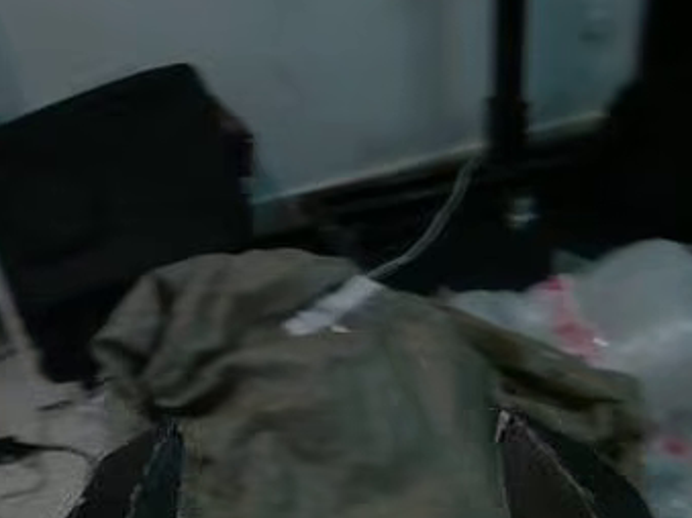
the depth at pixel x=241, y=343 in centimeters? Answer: 83.9 centimeters
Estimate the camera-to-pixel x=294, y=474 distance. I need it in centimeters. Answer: 75.9 centimeters
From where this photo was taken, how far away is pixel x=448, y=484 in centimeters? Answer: 75.0 centimeters
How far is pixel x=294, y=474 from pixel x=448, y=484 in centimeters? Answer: 14.1 centimeters
